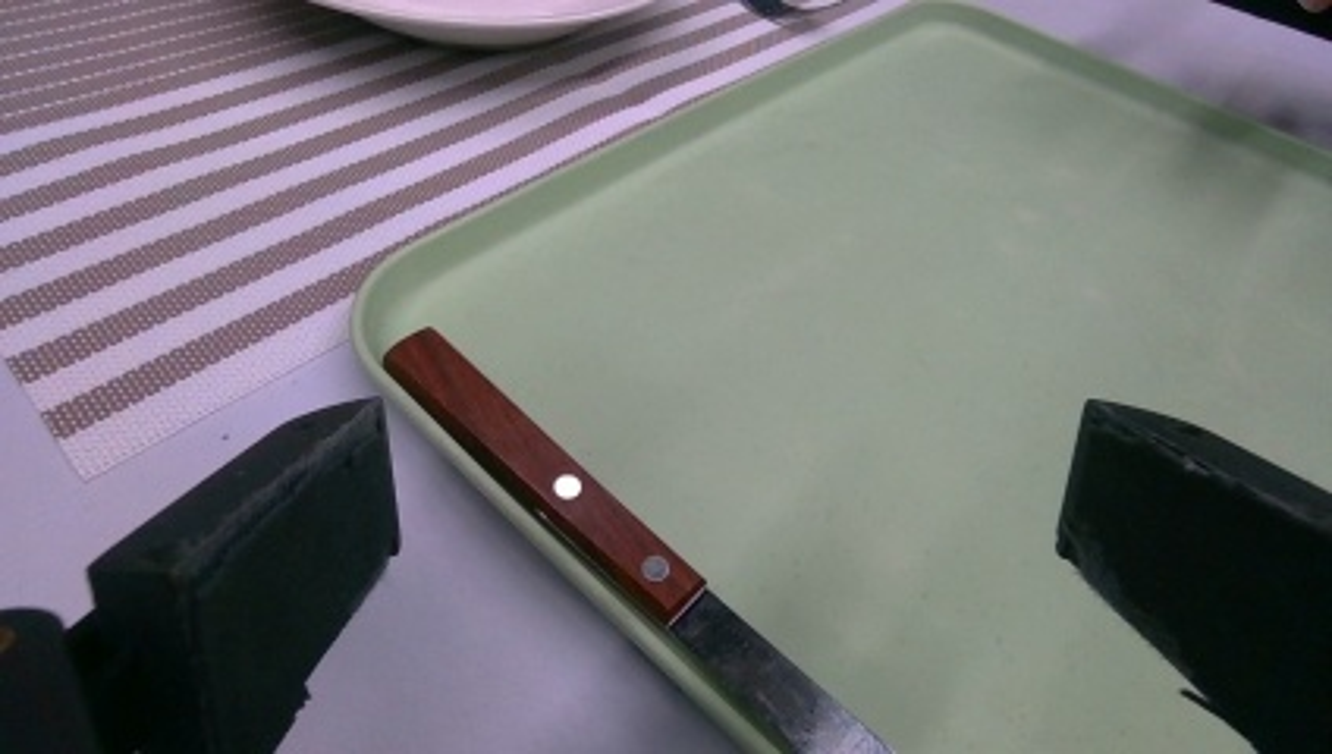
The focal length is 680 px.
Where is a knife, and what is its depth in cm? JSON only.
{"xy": [805, 724], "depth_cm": 13.5}
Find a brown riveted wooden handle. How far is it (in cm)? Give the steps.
Pixel: (516, 450)
Endpoints: (519, 499), (564, 450)
Apparent span = sqrt((564 - 519)**2 + (499 - 450)**2) = 67 px
Actual span ~ 1.5 cm
Depth = focal length * actual span / apparent span = 680 * 1.5 / 67 = 15.2 cm
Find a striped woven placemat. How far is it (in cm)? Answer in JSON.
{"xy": [246, 139], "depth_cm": 24.2}
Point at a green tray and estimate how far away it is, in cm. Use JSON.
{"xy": [805, 306], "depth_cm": 22.0}
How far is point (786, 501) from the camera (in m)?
0.17
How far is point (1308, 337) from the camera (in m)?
0.24
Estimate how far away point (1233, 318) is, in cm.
24.4
